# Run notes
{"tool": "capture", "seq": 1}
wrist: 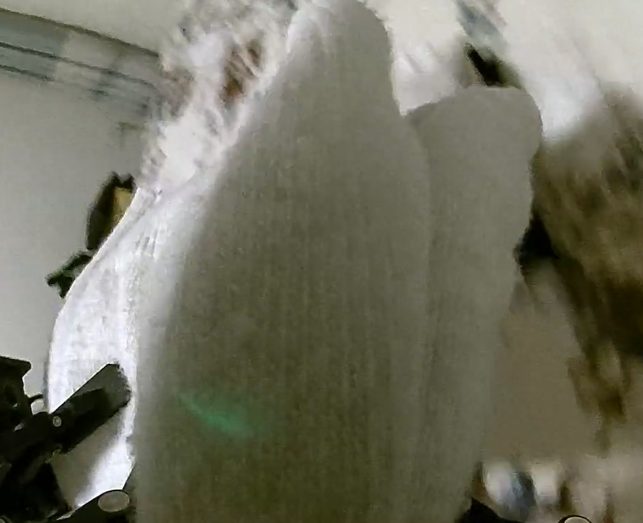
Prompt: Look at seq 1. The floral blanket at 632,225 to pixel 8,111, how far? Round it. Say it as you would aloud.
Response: two hundred forty-nine centimetres

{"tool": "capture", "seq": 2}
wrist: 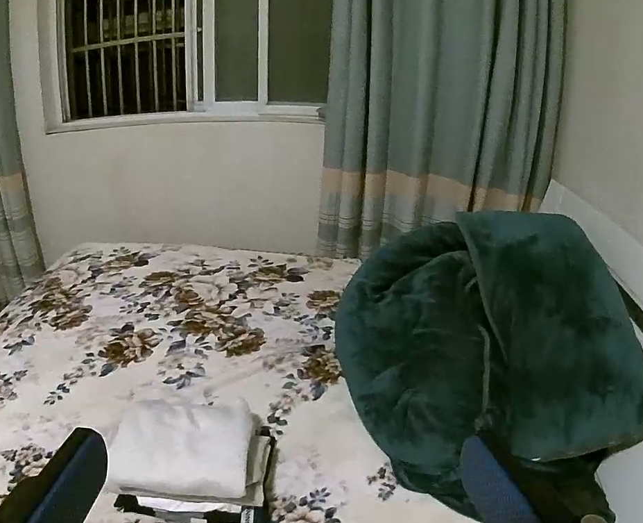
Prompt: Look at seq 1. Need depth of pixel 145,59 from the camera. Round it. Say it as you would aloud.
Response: one hundred eighty-five centimetres

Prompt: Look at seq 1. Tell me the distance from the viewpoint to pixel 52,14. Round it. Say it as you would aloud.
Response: one hundred forty-three centimetres

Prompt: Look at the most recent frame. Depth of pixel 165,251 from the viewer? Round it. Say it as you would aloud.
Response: one hundred seventy centimetres

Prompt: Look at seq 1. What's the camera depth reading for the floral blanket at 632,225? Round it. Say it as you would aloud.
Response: twenty-six centimetres

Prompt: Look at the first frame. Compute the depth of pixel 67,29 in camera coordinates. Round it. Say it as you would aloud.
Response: one hundred fifty-eight centimetres

